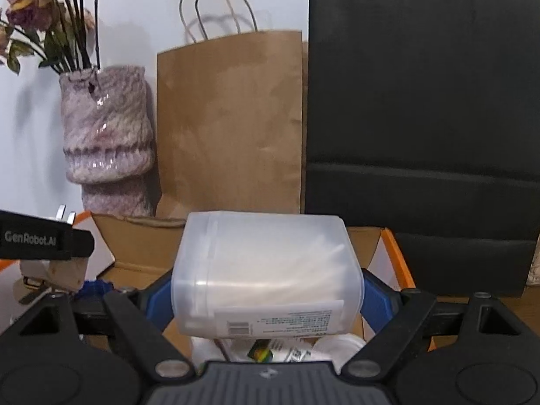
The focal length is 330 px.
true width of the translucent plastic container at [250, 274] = 2.9 inches
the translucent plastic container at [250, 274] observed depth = 4.7 inches
